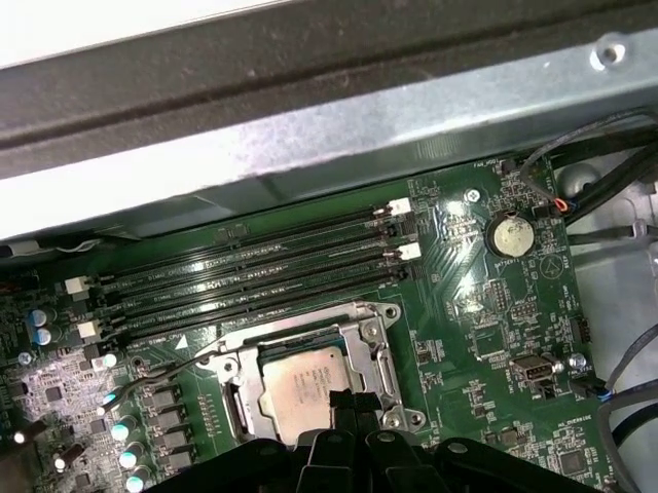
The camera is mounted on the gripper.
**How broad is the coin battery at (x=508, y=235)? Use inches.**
0.9 in

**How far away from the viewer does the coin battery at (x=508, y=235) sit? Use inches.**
7.7 in

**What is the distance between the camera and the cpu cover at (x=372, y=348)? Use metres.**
0.198 m

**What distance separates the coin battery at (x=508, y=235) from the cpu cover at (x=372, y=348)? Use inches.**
3.4 in

